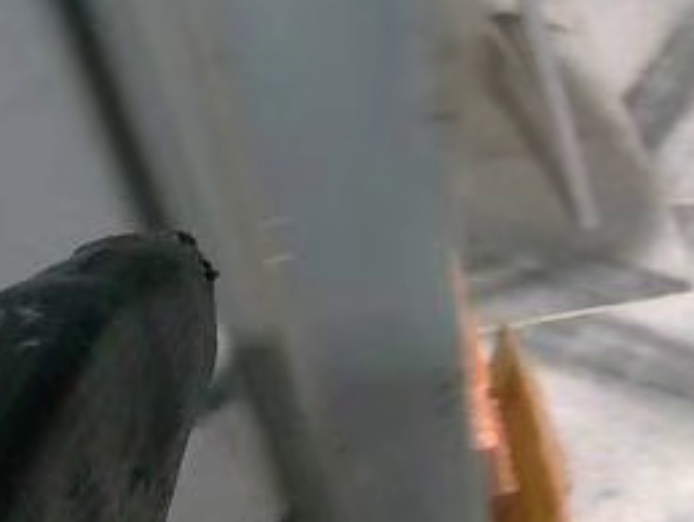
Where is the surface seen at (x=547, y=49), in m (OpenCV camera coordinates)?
(0.179, -0.188, 0.955)

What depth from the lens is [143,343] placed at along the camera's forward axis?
88mm

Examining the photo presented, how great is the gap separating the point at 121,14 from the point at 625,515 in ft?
2.781

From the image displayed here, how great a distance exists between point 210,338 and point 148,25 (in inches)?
1.31

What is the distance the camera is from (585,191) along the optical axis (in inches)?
42.64

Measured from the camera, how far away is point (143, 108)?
12.3 centimetres

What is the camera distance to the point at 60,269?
9.3cm

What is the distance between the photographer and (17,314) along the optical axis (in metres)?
0.082

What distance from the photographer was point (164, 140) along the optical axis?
125 mm

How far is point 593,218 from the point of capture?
43.62 inches

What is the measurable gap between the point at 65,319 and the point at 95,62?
0.047 metres

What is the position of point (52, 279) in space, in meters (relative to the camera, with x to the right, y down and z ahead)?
(-0.023, 0.001, 0.088)

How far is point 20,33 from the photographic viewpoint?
0.380 ft

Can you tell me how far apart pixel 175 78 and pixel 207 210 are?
1.8cm

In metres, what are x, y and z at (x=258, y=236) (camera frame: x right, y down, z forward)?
(-0.010, -0.003, 0.136)

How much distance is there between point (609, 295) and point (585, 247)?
0.071 m

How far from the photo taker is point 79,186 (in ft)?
0.430
